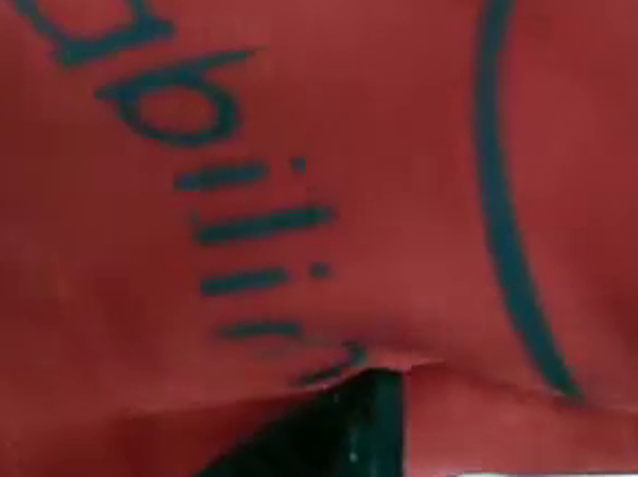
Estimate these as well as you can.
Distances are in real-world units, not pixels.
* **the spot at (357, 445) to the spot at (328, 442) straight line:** 0.4 centimetres
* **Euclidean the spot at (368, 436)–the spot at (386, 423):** 0.5 centimetres
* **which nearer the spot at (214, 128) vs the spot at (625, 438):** the spot at (214, 128)
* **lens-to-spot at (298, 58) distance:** 11.2 centimetres
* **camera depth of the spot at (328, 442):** 11.4 centimetres
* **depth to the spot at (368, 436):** 11.9 centimetres
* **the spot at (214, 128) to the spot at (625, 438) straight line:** 7.5 centimetres
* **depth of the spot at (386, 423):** 12.4 centimetres
